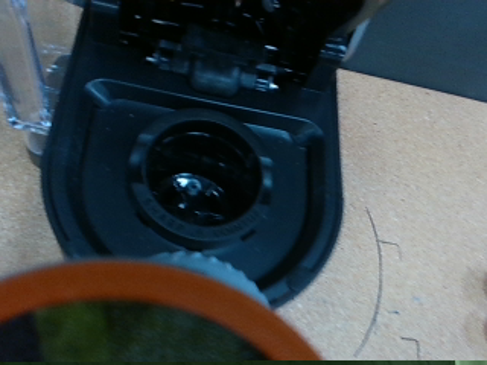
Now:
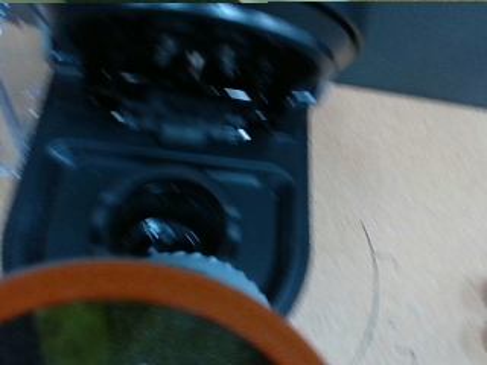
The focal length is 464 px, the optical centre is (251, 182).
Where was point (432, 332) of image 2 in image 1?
[436, 320]
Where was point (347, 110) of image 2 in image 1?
[352, 96]
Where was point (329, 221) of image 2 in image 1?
hidden
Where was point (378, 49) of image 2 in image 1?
[387, 34]
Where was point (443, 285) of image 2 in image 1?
[446, 273]
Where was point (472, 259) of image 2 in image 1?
[475, 249]
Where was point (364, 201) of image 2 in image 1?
[369, 187]
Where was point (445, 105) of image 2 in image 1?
[448, 96]
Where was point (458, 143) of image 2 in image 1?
[462, 134]
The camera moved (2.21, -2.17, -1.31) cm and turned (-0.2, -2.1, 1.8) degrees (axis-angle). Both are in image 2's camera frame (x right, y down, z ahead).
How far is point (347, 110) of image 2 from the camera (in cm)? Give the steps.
Match in image 1: (352, 96)
Lens distortion: small
Corrected for the turn = (352, 96) rotated by (0.2, 2.1, -1.8) degrees = (367, 90)
Parallax in x = 367 - 347 = 20 px
Pixels from centre = 367 - 251 = 116 px
Depth = (focal length * move right - pixels from centre * move ahead) / parallax = (464 * 2.21 - 116 * (-1.31)) / 20 = (1025.44 - (-151.96)) / 20 = 1177.4 / 20 = 58.9 cm
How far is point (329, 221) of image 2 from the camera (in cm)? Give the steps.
Match in image 1: hidden, so can't triangulate
Depth by eye ~ 50.8 cm
